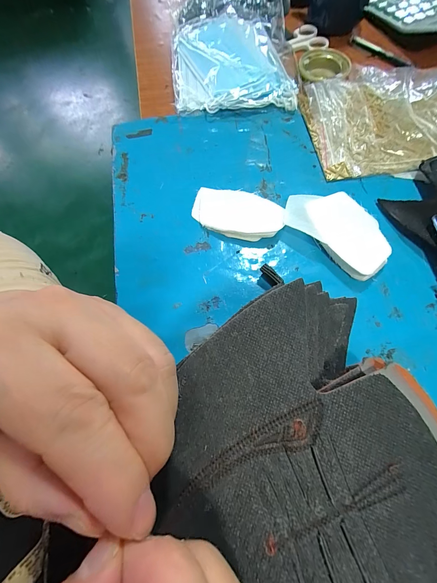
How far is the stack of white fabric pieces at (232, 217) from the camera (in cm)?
30.0
